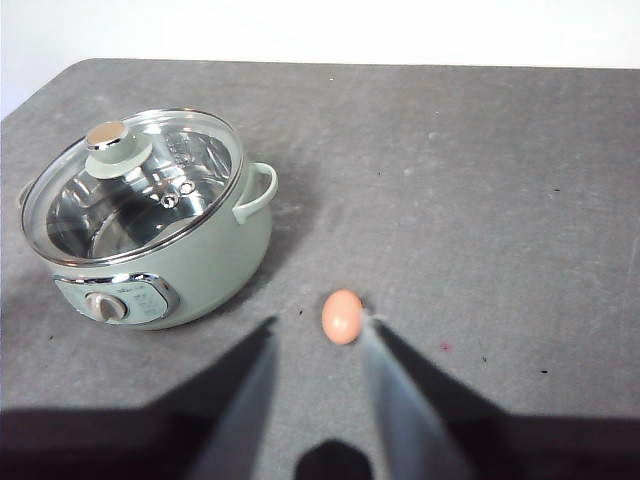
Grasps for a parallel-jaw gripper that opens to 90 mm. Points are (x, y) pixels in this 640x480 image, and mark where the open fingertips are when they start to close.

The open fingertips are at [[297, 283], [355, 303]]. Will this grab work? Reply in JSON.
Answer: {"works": false, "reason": "finger_hits_object"}

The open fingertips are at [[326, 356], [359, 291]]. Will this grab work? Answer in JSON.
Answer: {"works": true}

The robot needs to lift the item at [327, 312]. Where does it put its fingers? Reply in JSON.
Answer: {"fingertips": [[316, 315], [368, 328]]}

